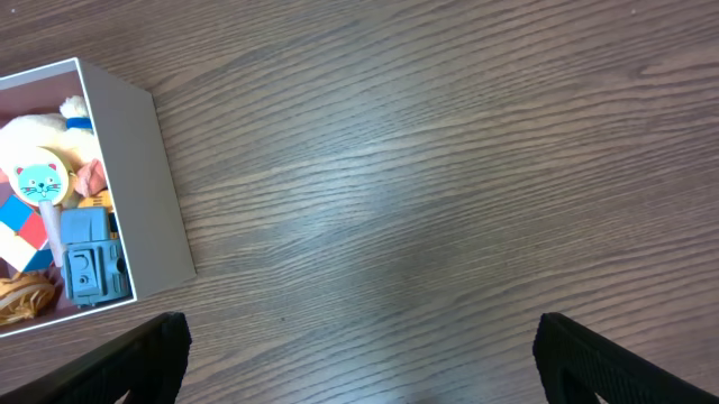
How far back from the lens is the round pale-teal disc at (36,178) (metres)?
0.30 metres
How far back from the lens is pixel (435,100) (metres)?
0.35 metres
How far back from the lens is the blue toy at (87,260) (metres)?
0.29 metres
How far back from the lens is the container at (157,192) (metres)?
0.33 metres
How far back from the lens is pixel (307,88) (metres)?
0.36 metres
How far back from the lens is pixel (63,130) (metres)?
0.31 metres
